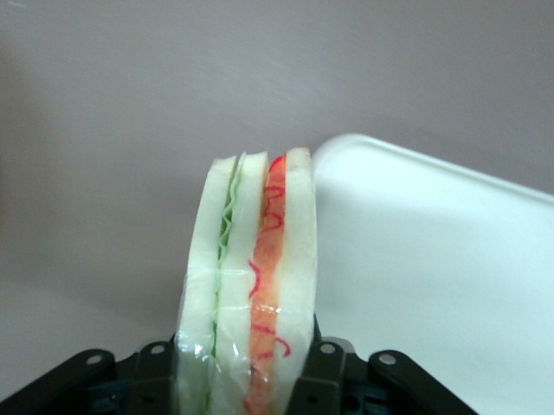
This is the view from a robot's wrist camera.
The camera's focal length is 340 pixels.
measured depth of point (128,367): 11.2 centimetres.
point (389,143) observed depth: 24.9 centimetres.
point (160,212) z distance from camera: 26.9 centimetres.
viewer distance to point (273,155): 25.6 centimetres.
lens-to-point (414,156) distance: 24.7 centimetres.
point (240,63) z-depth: 24.4 centimetres.
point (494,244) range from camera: 26.2 centimetres.
